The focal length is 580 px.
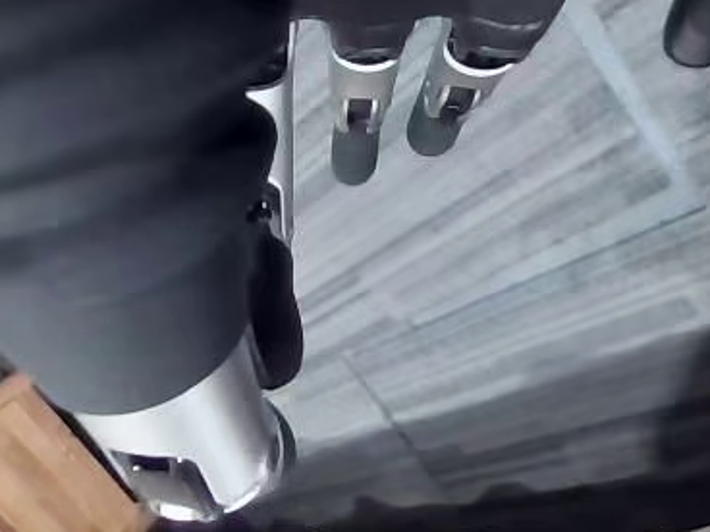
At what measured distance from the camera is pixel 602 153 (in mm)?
617

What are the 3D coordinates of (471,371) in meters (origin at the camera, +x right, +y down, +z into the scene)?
(0.156, 0.143, 0.809)

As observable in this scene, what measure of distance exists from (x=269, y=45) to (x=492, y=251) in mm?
674

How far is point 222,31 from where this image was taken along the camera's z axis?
0.169 ft

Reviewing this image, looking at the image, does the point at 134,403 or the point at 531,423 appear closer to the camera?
the point at 134,403

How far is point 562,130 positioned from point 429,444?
20.20 inches

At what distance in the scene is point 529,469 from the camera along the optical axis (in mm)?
864

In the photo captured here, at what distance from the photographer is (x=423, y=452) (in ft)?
3.025

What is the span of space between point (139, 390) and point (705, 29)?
588 millimetres

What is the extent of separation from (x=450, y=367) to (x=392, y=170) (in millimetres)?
292

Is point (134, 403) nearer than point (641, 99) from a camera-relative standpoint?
Yes

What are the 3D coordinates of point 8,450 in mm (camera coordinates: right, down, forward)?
(-644, 343, 1008)

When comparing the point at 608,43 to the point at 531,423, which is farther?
the point at 531,423

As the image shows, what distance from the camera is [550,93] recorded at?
605 mm

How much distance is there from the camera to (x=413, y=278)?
766 mm

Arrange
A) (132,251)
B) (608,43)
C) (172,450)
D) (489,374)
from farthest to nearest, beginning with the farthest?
1. (489,374)
2. (608,43)
3. (172,450)
4. (132,251)

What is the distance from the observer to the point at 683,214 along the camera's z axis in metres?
0.620

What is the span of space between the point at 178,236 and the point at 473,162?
0.634 m

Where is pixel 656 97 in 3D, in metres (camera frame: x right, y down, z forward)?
(0.276, -0.155, 0.578)

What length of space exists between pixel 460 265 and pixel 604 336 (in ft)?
0.601

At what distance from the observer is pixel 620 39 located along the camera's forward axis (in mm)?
564

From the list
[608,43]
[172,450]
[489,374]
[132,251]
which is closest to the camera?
[132,251]

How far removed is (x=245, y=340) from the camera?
7.6 centimetres
